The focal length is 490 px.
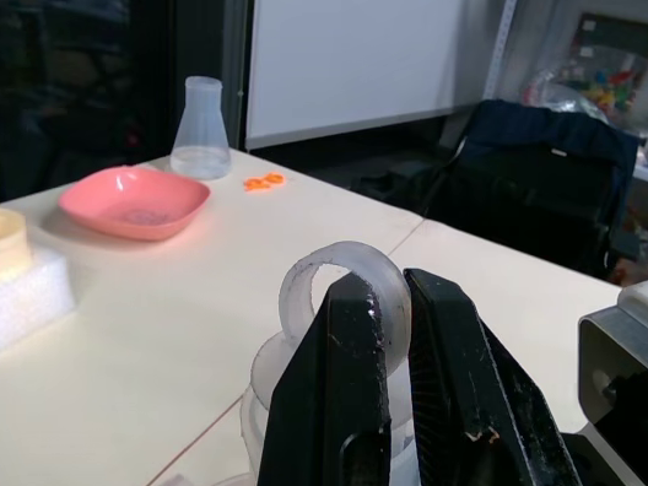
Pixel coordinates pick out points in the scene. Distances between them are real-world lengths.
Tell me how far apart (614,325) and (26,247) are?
15.93 inches

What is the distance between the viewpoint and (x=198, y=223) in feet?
1.934

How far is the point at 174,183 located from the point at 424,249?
329 mm

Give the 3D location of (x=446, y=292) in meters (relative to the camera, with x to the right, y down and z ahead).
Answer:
(0.021, 0.009, 0.084)

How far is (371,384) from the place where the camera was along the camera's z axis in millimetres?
65

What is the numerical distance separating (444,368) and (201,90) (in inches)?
26.30

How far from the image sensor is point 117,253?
1.664 ft

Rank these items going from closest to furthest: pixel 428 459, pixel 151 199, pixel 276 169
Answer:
pixel 428 459 < pixel 151 199 < pixel 276 169

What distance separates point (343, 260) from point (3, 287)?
0.364 m

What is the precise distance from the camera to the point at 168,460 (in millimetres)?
314

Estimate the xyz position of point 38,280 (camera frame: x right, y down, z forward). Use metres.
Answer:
(-0.224, 0.030, 0.386)

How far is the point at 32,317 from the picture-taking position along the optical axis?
1.283 feet

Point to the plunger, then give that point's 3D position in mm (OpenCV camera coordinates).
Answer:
[390,303], at (12, 11, 86)

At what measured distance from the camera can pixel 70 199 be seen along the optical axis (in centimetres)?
54.0

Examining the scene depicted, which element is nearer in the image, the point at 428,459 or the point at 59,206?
the point at 428,459

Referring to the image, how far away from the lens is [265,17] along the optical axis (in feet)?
3.416

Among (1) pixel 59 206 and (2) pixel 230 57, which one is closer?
(1) pixel 59 206

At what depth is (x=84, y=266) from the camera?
481mm
